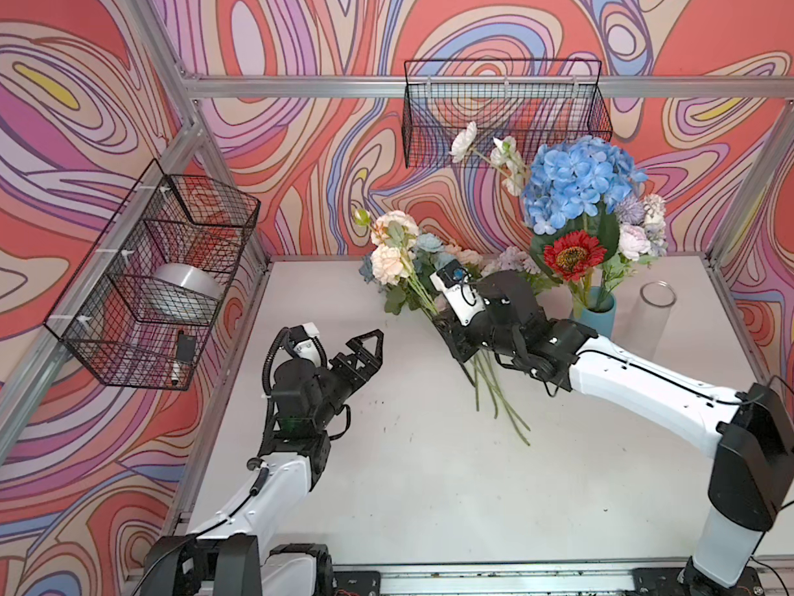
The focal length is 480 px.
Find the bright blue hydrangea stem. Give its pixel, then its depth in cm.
(573, 176), 67.3 cm
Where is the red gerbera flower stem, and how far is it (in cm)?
(574, 257), 76.6 cm
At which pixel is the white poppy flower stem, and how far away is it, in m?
(503, 157), 0.806 m
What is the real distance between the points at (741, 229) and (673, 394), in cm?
87.6
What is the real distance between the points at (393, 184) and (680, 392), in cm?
82.6
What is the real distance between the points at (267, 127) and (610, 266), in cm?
75.7
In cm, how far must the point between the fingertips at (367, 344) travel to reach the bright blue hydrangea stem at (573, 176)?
45.5
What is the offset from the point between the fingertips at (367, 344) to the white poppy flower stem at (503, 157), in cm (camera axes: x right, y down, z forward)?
24.1, -32.2, -5.1
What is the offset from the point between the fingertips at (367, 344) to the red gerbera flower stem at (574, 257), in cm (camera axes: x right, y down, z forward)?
35.3, -14.9, -9.1
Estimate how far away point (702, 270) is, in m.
1.23
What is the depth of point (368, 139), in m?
1.04
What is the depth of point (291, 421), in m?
0.66
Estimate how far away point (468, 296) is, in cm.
68.6
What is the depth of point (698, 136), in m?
1.04
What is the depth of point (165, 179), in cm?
82.8
